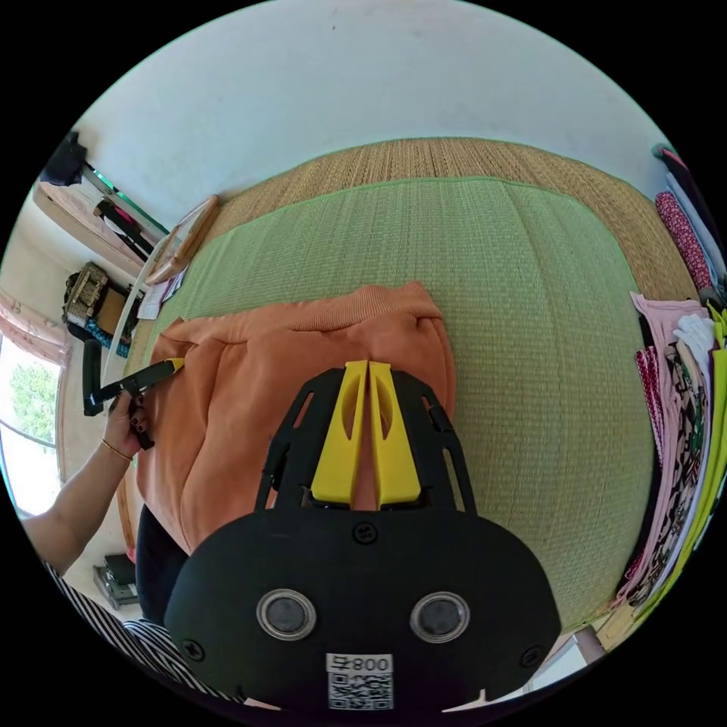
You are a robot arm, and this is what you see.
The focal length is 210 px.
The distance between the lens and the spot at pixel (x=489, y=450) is 6.4 inches.
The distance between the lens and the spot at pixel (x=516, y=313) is 7.4 inches.
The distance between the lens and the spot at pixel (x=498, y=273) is 8.0 inches.
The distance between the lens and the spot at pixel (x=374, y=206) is 11.6 inches.
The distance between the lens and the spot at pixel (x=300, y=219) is 13.6 inches.
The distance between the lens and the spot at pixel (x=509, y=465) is 6.1 inches.
